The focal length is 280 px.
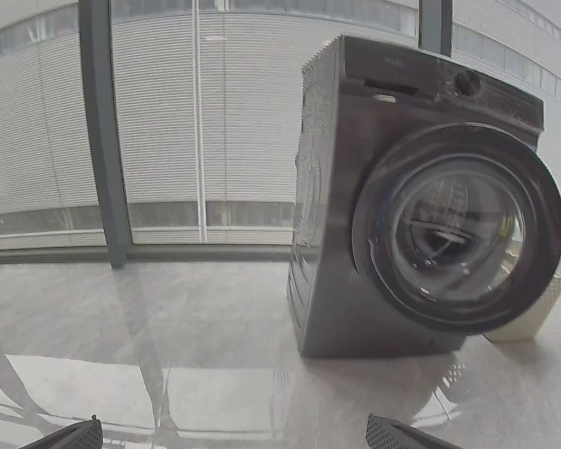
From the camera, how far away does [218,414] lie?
0.591m

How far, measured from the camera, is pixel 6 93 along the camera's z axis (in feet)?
3.175

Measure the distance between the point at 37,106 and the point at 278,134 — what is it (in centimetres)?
116.5

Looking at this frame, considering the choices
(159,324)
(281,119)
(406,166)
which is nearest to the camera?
(406,166)

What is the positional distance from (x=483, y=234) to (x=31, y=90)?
73.23 inches

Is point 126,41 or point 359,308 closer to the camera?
point 359,308

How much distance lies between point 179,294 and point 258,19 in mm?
1217

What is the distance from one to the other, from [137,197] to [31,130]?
26.03 inches

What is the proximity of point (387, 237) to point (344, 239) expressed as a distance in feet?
0.371

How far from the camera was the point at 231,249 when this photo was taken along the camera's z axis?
1.406 meters

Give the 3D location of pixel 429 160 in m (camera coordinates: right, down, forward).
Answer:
(0.339, -0.151, 0.630)

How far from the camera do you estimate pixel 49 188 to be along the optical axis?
1.179 m

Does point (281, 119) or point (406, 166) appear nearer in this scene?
point (406, 166)

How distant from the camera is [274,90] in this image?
4.050ft

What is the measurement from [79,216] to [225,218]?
77.6 cm

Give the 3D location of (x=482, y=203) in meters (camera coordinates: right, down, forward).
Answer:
(0.526, -0.072, 0.684)

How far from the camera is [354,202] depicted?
641 mm

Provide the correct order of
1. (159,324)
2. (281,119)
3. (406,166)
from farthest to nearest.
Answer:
(281,119)
(159,324)
(406,166)

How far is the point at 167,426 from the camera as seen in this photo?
1.750ft

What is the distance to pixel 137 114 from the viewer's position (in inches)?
46.10

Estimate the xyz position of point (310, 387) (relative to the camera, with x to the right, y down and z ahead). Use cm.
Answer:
(9.7, 44.7, 71.1)

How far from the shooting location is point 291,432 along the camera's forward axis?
57.0 centimetres
